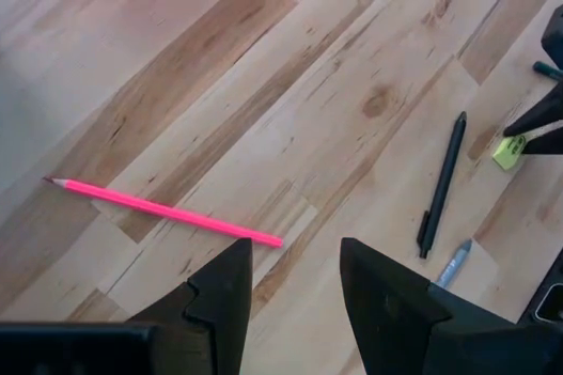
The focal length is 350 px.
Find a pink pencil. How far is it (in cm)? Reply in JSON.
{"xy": [98, 192], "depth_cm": 24.3}
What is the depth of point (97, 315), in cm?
24.3
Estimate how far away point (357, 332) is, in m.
0.09
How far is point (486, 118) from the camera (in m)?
0.34
